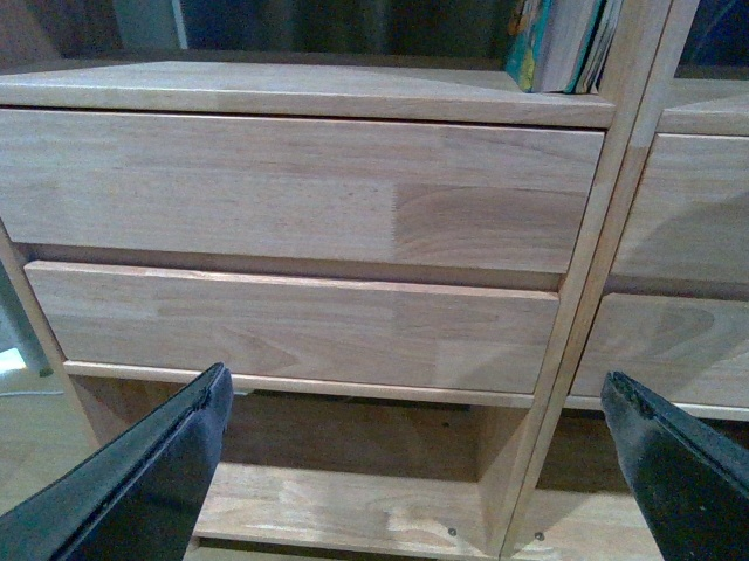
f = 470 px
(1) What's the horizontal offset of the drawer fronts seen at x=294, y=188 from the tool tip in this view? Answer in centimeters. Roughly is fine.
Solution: 8 centimeters left
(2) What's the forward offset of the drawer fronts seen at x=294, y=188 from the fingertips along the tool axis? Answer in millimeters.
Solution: 314 millimeters
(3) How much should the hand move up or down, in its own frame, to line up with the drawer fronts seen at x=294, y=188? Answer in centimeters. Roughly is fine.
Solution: 6 centimeters down
